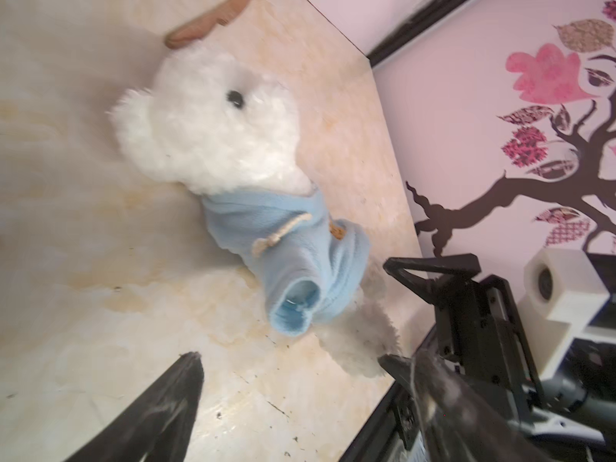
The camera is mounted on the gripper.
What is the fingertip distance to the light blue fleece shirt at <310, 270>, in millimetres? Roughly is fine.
81
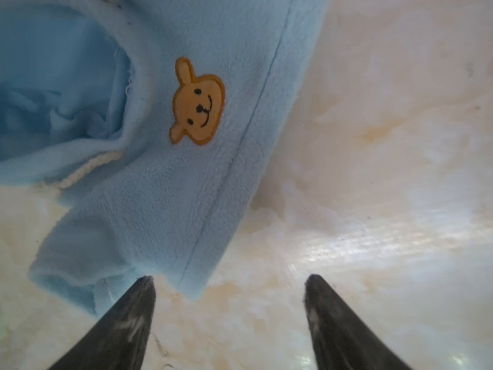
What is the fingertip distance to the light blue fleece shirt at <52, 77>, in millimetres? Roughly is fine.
140
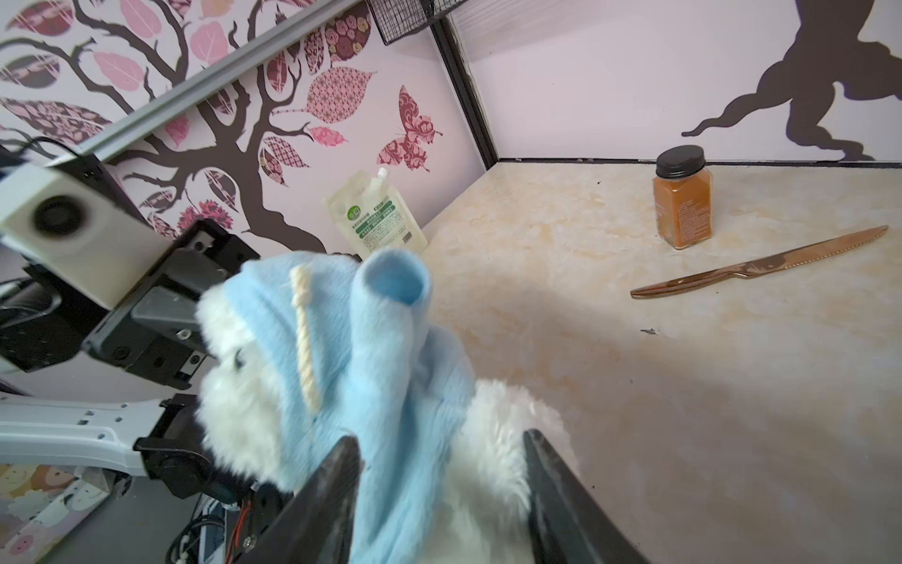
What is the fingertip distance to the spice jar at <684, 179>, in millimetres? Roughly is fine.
386
